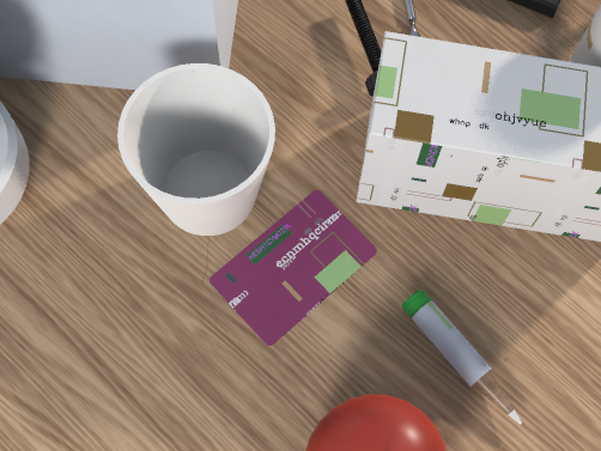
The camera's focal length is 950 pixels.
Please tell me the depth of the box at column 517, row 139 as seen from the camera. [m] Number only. 0.481
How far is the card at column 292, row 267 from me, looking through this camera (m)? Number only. 0.554
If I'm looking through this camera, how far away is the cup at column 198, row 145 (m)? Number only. 0.570
